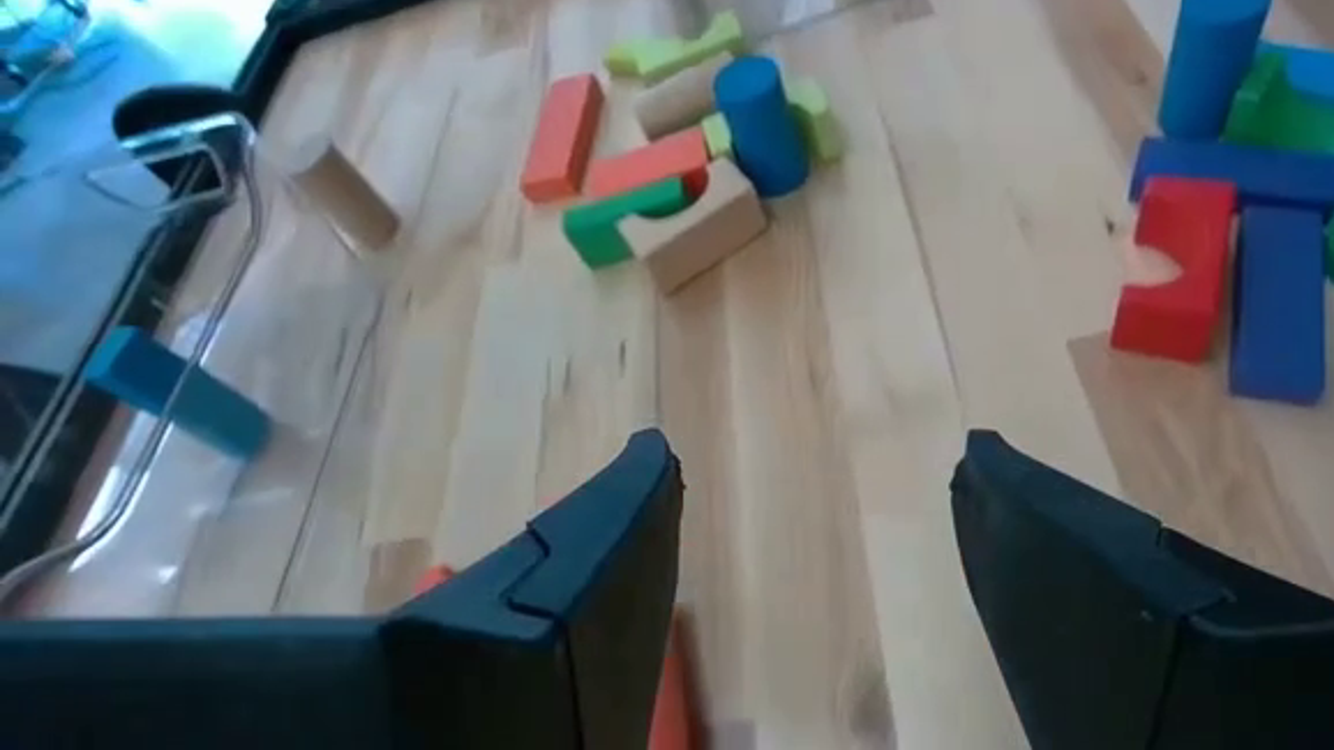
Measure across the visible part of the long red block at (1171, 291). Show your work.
Physical span ≈ 6.5 cm
Endpoints: (1158, 355), (1196, 182)
Apparent span = sqrt((1196 - 1158)^2 + (355 - 182)^2) = 177 px
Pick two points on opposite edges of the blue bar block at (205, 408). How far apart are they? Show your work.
Physical span ≈ 8.2 cm
Endpoints: (99, 347), (265, 442)
Apparent span = sqrt((265 - 99)^2 + (442 - 347)^2) = 191 px
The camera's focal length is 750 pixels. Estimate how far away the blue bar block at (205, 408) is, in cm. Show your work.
Depth = focal length * physical span / apparent span = 750 * 8.2 / 191 = 32.2 cm
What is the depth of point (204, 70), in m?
2.808
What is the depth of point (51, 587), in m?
0.352
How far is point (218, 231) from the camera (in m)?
0.492
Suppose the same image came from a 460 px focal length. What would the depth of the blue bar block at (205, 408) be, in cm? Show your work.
Depth = focal length * physical span / apparent span = 460 * 8.2 / 191 = 19.7 cm
